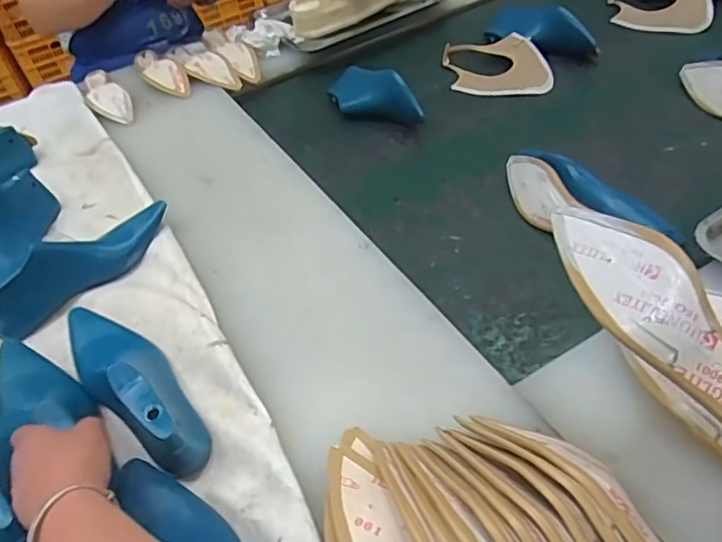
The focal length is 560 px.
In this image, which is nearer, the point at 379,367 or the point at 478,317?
the point at 379,367

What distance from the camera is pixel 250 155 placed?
92.3 cm

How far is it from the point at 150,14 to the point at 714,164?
130.1 centimetres

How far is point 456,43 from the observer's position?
120.2 centimetres

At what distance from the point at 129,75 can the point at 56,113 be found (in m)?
0.168

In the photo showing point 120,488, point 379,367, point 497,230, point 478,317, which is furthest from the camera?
point 497,230

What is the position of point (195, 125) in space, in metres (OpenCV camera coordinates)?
(-0.298, -0.261, 1.006)

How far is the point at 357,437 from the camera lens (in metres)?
0.533

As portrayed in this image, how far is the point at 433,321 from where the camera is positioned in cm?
63.0

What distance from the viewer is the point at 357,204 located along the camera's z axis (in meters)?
0.856

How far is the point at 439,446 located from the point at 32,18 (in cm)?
127.7

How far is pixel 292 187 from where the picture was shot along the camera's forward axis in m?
0.848

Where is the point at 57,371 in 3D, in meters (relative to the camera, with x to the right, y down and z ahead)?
(-0.332, 0.110, 0.612)

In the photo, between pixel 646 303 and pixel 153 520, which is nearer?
pixel 646 303

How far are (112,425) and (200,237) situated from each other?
0.993 ft

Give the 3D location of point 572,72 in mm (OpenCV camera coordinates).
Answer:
(412, -389, 1094)

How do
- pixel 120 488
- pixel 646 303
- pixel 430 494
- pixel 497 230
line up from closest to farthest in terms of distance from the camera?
pixel 646 303 < pixel 430 494 < pixel 120 488 < pixel 497 230

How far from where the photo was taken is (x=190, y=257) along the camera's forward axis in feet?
2.480

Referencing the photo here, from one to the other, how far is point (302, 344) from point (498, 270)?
0.942ft

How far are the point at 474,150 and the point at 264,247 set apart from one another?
1.338 feet

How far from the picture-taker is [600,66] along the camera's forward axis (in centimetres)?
109.2

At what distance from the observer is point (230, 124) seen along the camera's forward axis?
100.7 centimetres

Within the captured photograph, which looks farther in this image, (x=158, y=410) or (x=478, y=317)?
(x=478, y=317)
